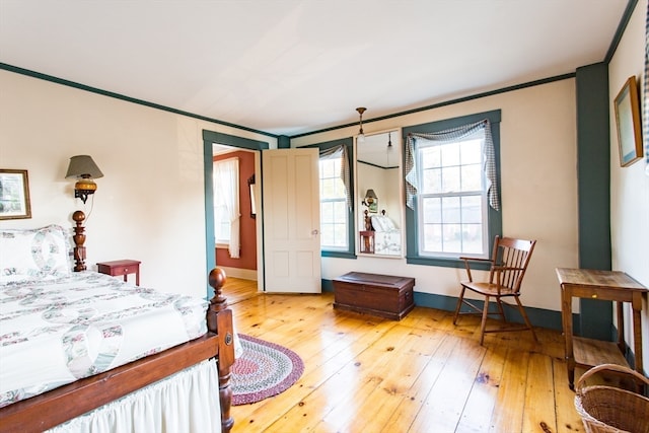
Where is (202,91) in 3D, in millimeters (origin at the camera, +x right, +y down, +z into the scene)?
(-1248, -1274, 3254)

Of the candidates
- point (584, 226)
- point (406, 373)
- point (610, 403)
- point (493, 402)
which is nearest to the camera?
point (610, 403)

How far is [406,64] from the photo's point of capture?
9.11 ft

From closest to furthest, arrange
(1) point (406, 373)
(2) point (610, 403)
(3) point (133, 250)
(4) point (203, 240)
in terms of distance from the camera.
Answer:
(2) point (610, 403) → (1) point (406, 373) → (3) point (133, 250) → (4) point (203, 240)

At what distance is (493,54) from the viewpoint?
2.63 m

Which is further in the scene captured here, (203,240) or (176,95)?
(203,240)

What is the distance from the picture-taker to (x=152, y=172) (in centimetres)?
354

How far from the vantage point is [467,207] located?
3635 mm

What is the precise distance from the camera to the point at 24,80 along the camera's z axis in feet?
8.82

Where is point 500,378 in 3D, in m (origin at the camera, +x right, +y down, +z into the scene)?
(1.23, 1.14, 2.23)

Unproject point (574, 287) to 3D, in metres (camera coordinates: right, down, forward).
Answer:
(1.65, 0.47, 2.11)

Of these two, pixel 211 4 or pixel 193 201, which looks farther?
pixel 193 201

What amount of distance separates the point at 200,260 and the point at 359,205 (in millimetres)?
2194

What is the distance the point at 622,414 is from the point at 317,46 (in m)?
2.89

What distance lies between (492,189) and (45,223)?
14.0 ft

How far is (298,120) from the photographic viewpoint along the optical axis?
14.1 feet

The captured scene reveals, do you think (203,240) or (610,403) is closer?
(610,403)

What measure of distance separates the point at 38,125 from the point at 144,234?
132 centimetres

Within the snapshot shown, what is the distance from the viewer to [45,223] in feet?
9.12

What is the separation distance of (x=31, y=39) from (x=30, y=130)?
2.69 ft

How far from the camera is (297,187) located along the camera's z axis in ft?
15.2

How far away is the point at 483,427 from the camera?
1740mm

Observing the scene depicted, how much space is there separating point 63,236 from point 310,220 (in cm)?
276
